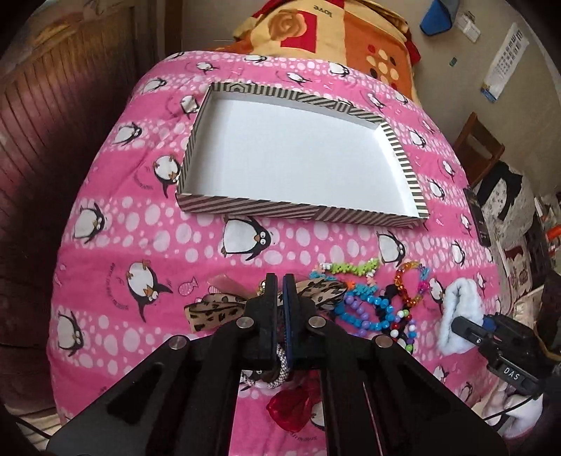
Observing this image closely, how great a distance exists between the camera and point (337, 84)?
0.381m

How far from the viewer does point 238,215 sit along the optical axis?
23.3 centimetres

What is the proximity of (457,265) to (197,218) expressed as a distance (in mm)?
424

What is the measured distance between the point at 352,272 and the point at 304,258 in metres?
0.058

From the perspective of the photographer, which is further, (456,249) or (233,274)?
(456,249)

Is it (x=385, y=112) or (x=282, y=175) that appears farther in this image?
(x=385, y=112)

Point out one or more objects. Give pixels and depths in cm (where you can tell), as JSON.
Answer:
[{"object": "braided hair tie", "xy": [278, 371]}, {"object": "shallow striped box", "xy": [287, 207], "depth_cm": 21.6}, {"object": "red bow", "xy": [294, 407], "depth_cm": 14.9}, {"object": "leopard-print bow", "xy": [214, 312], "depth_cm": 15.1}, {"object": "chair", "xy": [480, 147]}, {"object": "pale blue fluffy scrunchie", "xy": [459, 312]}]

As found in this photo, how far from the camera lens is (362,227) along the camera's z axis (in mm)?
264

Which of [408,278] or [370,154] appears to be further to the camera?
[370,154]

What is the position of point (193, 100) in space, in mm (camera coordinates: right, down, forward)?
(-138, -213, 290)

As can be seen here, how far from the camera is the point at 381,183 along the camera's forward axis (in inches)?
12.23

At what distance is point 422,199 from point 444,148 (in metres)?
0.329

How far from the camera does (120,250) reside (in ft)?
0.596

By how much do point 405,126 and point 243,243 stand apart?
46.4 centimetres

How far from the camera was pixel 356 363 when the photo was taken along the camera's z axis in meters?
0.055

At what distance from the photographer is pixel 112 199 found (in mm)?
199

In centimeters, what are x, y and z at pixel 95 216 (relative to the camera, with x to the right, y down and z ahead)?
(-21.2, -1.6, 18.5)

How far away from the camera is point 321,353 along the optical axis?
0.217 feet
